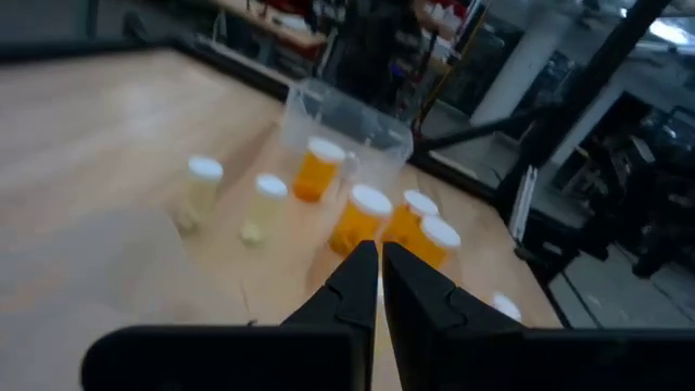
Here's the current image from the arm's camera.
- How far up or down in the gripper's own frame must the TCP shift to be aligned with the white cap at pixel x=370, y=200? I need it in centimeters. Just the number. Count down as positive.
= 6.6
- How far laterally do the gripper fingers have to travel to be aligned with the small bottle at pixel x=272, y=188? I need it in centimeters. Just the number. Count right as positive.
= -7.7
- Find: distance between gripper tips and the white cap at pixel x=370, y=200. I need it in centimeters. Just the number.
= 24.4
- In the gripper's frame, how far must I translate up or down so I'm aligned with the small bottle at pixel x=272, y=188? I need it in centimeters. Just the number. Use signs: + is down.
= 3.8
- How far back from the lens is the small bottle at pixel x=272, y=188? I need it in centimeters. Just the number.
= 29.8
